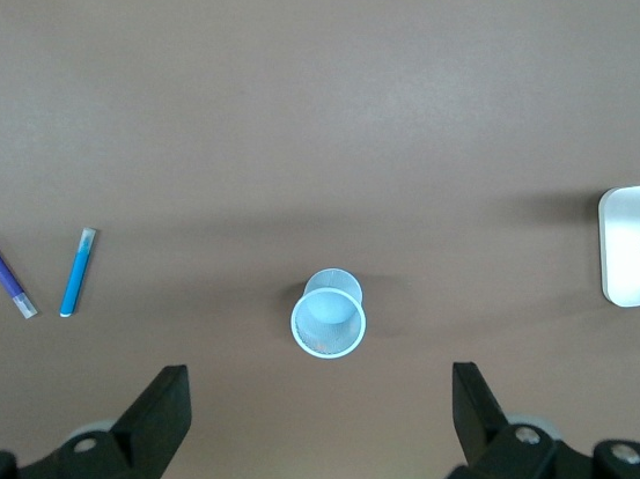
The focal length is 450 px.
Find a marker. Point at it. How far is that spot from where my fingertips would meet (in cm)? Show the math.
Where the fingertips would meet: at (321, 371), depth ≈ 16.4 cm
Marker: at (87, 236), depth ≈ 61.7 cm
Forward = object depth − fingertip depth = 61.7 − 16.4 = 45.3 cm
Right of the fingertips ≈ -35.5 cm
Down from the fingertips ≈ -2.1 cm
Straight-line distance = √(forward² + right² + down²) = √(45.3² + (-35.5)² + (-2.1)²) = 57.6 cm
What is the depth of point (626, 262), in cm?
60.6
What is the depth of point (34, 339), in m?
0.644
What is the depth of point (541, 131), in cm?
60.1
